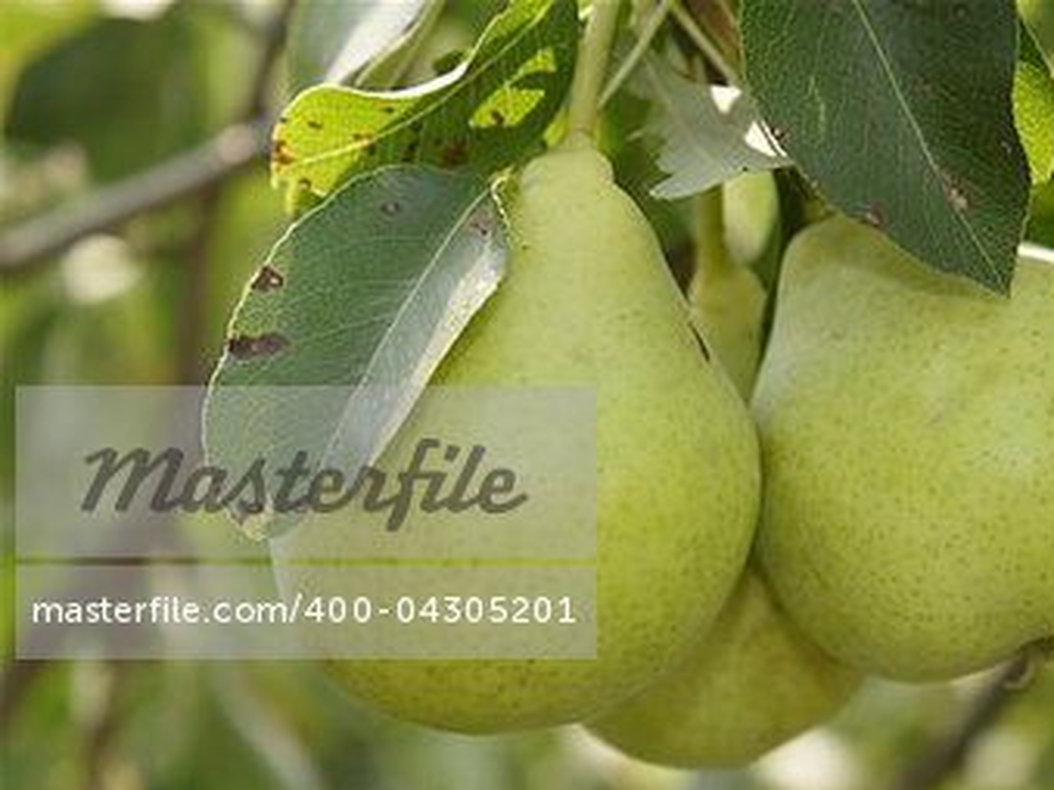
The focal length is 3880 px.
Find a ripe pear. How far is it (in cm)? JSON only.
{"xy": [642, 461], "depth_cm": 62.3}
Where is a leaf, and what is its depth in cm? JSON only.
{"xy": [352, 321], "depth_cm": 63.3}
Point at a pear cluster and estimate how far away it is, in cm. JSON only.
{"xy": [813, 477], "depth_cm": 65.0}
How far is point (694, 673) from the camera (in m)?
0.699
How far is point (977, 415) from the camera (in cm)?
64.1
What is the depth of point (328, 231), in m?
0.635
